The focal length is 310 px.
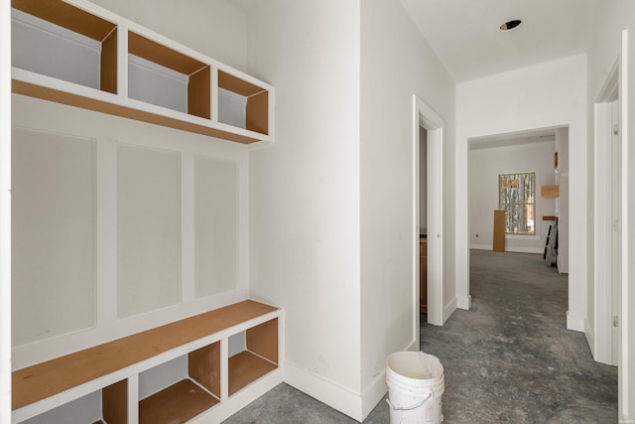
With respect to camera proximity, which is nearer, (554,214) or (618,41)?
(618,41)

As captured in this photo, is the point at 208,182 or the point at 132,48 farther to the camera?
the point at 208,182

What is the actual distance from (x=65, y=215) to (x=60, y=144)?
0.36 m

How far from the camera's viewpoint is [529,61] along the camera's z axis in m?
3.27

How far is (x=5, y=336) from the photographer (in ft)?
2.68

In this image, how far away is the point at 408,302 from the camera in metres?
2.49

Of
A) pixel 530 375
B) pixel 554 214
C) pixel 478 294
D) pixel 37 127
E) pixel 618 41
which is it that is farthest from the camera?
pixel 554 214

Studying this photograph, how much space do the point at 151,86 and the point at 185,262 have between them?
3.77 feet

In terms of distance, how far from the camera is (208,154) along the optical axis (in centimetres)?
223

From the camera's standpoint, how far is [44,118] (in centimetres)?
151

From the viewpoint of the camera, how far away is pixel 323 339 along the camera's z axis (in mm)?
2006

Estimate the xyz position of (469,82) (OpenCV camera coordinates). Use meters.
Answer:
(1.84, -1.56, 3.73)

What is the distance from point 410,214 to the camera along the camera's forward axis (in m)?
2.51

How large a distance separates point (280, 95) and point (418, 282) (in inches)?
74.0

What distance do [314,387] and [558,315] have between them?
3.13 metres

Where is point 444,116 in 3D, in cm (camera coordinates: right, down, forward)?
(137, -103, 334)

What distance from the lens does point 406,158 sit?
96.2 inches

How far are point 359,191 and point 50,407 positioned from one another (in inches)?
67.2

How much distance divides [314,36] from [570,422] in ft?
9.20

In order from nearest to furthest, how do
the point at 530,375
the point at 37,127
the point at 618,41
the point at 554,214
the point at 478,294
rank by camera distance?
the point at 37,127
the point at 618,41
the point at 530,375
the point at 478,294
the point at 554,214

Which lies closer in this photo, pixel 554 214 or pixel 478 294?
pixel 478 294

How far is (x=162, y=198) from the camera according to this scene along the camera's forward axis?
1988 millimetres

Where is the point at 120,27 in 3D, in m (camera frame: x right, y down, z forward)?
(-0.96, -0.90, 1.51)
